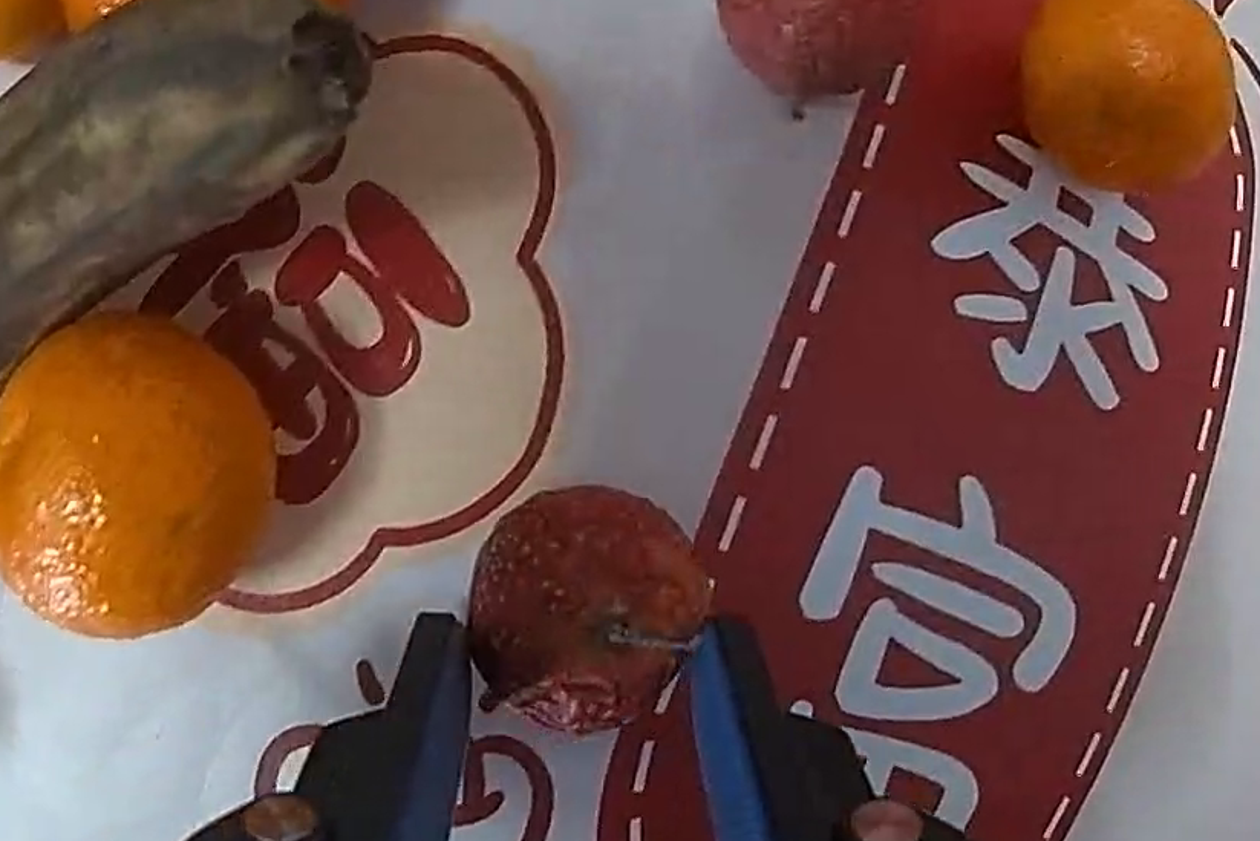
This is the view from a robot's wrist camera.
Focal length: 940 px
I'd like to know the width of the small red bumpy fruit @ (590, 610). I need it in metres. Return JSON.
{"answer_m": 0.029}
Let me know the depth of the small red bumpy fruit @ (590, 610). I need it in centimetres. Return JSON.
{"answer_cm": 11.4}
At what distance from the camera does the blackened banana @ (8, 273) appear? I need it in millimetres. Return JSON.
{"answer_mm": 95}
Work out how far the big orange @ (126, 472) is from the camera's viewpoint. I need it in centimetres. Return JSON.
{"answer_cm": 9.8}
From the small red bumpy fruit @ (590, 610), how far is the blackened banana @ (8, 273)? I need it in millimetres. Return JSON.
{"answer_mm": 81}
